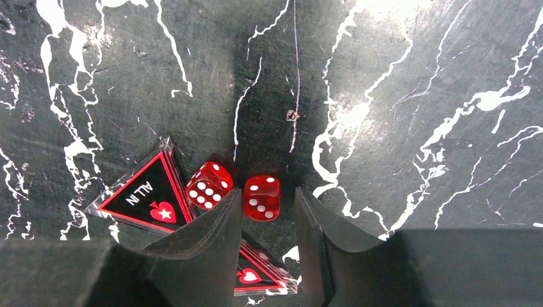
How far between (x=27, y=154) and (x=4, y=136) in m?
0.013

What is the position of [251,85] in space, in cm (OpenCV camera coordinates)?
(-0.9, -3.2, 12.6)

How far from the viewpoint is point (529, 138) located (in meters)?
0.130

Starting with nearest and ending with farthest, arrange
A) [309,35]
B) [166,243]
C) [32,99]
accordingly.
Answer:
[166,243], [309,35], [32,99]

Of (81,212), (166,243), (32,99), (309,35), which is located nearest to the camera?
(166,243)

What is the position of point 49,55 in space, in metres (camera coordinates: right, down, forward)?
(-0.101, -0.046, 0.125)

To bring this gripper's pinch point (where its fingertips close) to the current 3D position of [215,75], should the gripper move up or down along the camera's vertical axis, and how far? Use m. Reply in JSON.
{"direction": "up", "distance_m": 0.054}

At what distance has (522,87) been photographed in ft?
0.393

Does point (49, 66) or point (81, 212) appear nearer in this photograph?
point (49, 66)

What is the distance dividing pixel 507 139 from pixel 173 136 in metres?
0.163

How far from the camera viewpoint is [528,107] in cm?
12.4

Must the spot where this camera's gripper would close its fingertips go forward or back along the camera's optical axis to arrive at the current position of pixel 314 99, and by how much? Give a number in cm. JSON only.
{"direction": "back", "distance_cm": 2.2}

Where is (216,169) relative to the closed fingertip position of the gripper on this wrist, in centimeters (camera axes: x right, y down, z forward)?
(-2.1, -1.1, -0.6)

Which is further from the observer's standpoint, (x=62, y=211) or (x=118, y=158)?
(x=62, y=211)

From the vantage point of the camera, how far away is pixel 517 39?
111 millimetres

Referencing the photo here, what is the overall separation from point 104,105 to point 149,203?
0.185 feet

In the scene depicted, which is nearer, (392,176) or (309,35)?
(309,35)

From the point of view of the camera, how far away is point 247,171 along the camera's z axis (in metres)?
0.148

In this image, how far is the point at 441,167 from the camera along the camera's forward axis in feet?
0.460

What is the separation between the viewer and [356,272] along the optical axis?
48 mm

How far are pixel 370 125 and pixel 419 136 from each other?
25mm

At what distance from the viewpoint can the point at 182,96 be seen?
0.131 metres

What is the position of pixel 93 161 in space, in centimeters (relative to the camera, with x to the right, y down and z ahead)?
(-9.8, 0.3, 15.1)

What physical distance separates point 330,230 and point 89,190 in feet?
0.477

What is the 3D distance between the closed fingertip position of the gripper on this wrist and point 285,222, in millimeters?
30

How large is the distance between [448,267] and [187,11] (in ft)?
0.402

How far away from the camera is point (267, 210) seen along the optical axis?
0.462 ft
